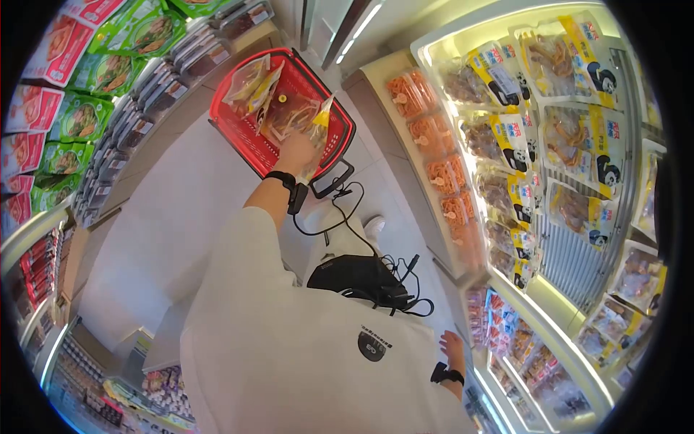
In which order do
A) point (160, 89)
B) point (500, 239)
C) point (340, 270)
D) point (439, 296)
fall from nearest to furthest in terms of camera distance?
point (340, 270), point (160, 89), point (500, 239), point (439, 296)

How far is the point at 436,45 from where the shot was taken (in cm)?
56.7

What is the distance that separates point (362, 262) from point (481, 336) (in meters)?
1.962

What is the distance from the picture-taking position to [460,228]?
0.937 m

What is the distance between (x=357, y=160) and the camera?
3.963ft

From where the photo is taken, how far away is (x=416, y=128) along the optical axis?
0.742 meters

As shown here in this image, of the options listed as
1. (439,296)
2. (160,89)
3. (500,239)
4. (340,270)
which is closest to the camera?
(340,270)

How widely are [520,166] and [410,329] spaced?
61.1 centimetres

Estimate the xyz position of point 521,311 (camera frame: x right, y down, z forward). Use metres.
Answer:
(1.032, 0.542, 0.805)

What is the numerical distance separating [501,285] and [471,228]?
456mm

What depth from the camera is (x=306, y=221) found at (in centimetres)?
83.3

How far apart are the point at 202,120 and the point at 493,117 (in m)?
1.434

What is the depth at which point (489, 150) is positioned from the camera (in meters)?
0.585

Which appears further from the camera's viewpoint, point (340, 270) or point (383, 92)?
point (383, 92)

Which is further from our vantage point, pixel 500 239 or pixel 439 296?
pixel 439 296

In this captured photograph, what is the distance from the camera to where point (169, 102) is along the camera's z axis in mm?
550

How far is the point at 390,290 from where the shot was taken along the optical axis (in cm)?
38.9

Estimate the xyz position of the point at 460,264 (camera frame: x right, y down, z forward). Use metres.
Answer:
(0.724, 0.297, 1.102)

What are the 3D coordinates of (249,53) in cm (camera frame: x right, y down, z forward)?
(-33.1, -62.1, 65.8)

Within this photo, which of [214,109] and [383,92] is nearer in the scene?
[214,109]

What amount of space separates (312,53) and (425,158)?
799mm

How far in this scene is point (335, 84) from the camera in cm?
106.7

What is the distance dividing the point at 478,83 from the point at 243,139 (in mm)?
812
